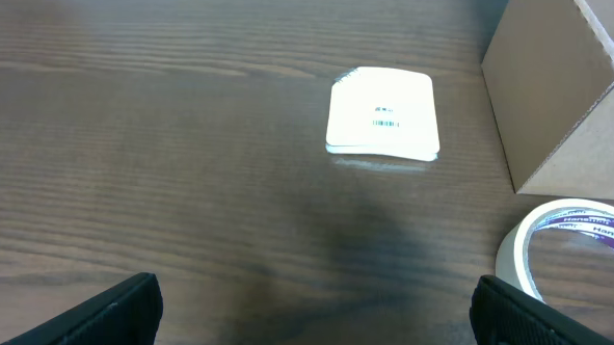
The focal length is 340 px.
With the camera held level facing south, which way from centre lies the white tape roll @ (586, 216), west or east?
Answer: west
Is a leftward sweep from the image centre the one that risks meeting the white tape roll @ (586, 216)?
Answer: no
